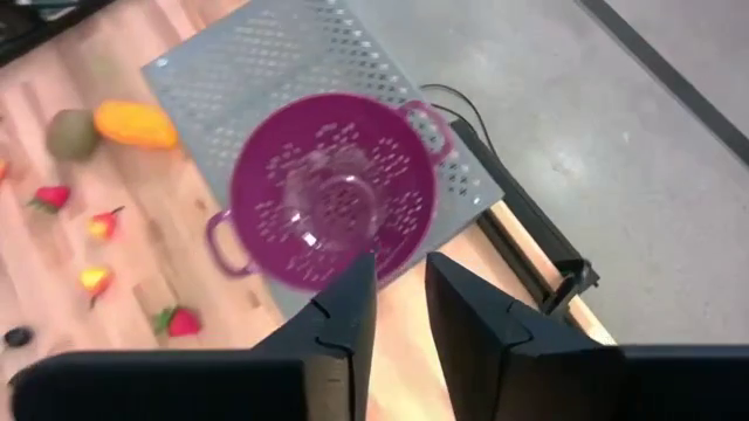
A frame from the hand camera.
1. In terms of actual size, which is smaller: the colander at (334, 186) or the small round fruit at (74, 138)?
the small round fruit
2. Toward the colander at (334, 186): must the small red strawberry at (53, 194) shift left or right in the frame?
right
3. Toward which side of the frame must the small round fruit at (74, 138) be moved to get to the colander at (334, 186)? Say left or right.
right
